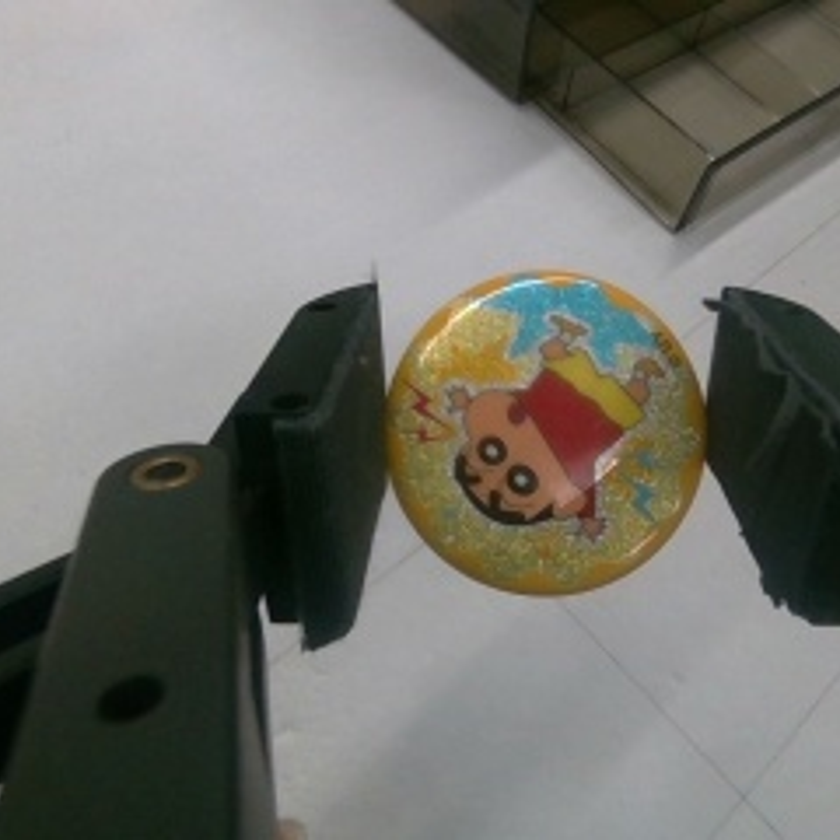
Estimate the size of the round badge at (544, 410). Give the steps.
Physical span ≈ 4.0 cm
Opposite edges: (544, 274), (544, 593)
Apparent span = 593 - 274 = 319 px
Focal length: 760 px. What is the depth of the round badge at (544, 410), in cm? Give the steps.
Distance from the camera = focal length × physical span / apparent span = 760 × 4.0 / 319 = 9.5 cm
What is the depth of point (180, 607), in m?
0.058
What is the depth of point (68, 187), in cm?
23.6
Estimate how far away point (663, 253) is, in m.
0.251
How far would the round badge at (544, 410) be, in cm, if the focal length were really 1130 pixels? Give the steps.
Distance from the camera = focal length × physical span / apparent span = 1130 × 4.0 / 319 = 14.2 cm
